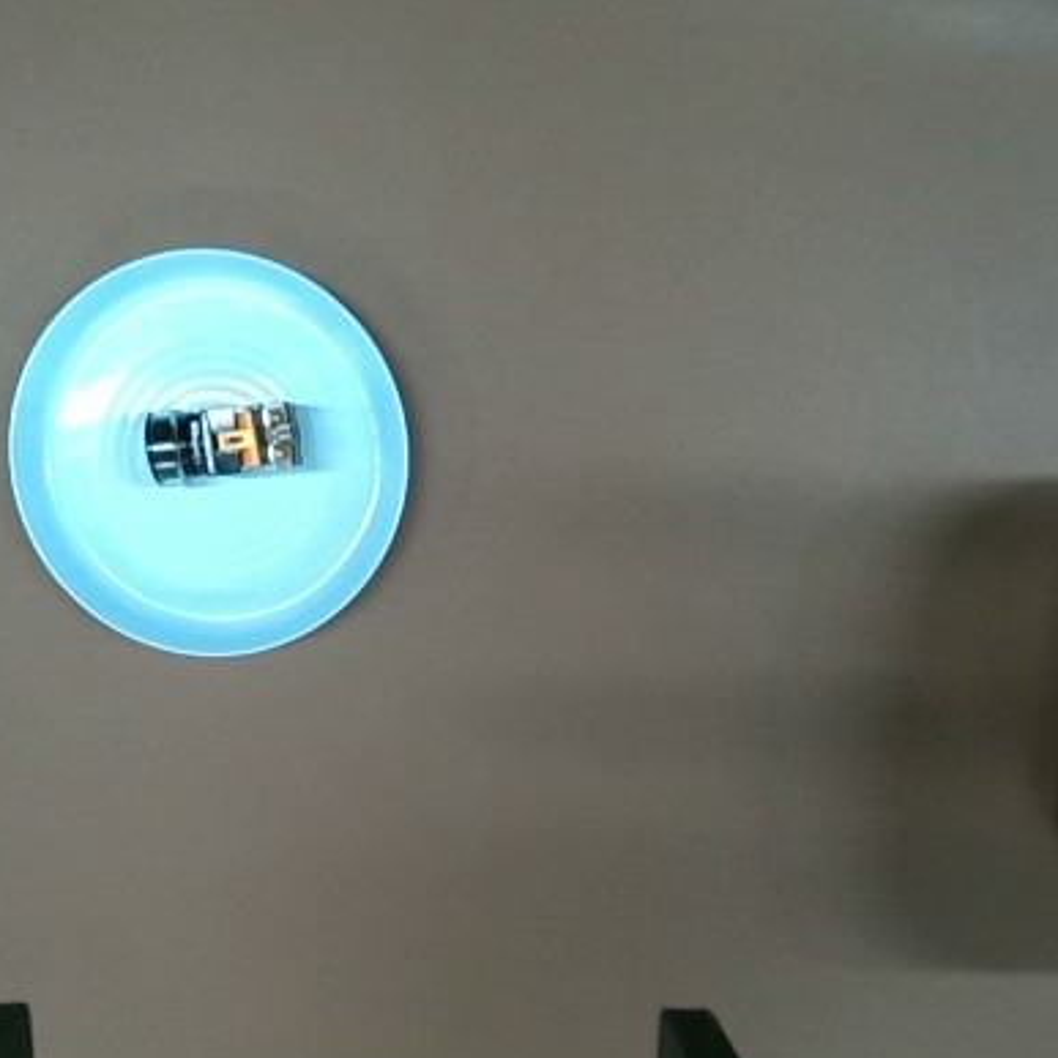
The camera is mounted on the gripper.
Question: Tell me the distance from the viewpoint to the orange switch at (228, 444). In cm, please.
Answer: Depth: 47.0 cm.

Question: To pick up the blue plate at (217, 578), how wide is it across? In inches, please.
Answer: About 7.3 in across.

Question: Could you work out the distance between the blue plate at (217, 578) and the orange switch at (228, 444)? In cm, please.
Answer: It's about 7.2 cm.

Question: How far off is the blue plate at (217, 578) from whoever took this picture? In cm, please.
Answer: About 51.3 cm.

